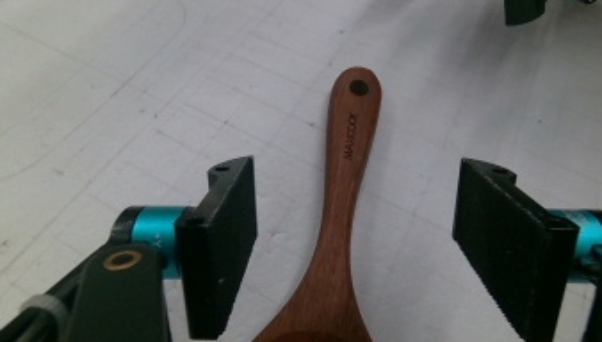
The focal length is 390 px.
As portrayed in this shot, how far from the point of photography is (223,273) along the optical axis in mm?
81

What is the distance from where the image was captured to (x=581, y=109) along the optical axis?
19.6 centimetres

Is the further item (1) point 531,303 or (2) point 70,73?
(2) point 70,73

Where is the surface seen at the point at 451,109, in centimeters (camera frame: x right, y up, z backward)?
(7.7, 3.1, -19.2)

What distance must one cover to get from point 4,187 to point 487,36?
254 millimetres

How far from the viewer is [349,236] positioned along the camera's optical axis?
146 mm

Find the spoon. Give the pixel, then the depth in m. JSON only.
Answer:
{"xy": [342, 195], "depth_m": 0.152}

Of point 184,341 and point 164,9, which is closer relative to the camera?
point 184,341

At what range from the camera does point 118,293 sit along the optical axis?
5.9 centimetres

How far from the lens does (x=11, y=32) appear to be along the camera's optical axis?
209 millimetres

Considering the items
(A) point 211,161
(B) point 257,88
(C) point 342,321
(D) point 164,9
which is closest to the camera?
(C) point 342,321

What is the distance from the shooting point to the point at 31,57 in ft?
0.659

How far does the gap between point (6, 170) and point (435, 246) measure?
0.182 m

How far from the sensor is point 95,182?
0.166 m

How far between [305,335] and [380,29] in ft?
0.566

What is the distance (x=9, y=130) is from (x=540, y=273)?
0.208 meters

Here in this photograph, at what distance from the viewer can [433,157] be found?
177mm

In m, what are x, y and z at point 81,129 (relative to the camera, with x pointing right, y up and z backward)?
(-0.100, 0.019, -0.179)
